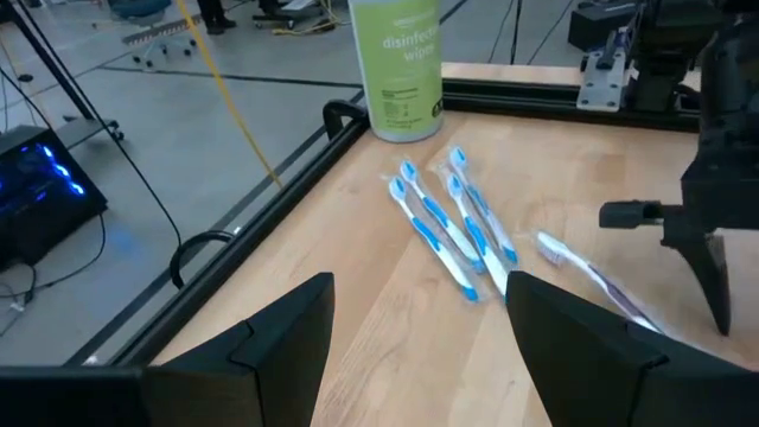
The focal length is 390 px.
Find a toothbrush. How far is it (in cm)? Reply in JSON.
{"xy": [396, 184], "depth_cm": 45.1}
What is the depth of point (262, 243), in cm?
42.5
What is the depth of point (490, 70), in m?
0.655
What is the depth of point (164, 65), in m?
3.784
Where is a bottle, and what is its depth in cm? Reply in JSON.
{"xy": [396, 25], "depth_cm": 42.9}
